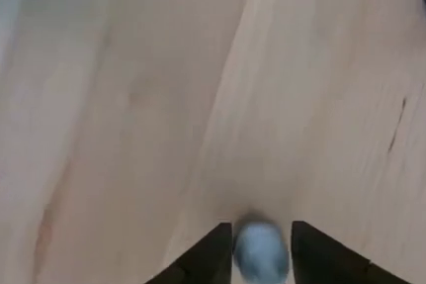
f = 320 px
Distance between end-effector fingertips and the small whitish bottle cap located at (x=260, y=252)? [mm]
Roughly 6 mm
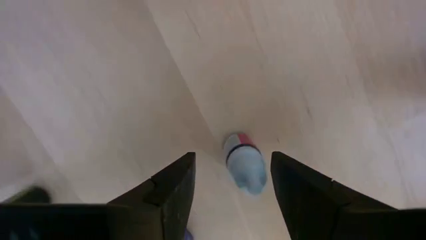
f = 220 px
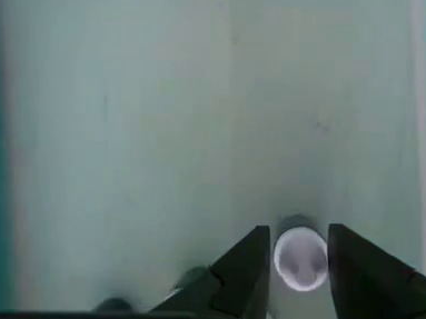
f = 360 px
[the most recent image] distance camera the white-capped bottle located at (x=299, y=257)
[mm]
Roughly 106 mm
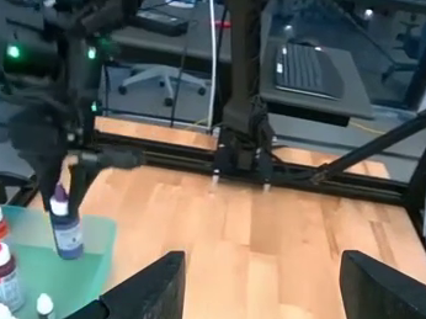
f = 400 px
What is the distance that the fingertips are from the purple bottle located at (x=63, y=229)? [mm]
Roughly 448 mm
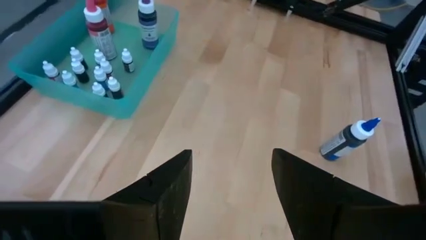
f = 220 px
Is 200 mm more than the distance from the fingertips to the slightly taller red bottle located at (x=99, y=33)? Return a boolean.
False
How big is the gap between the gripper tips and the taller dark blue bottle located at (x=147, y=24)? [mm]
Roughly 396 mm
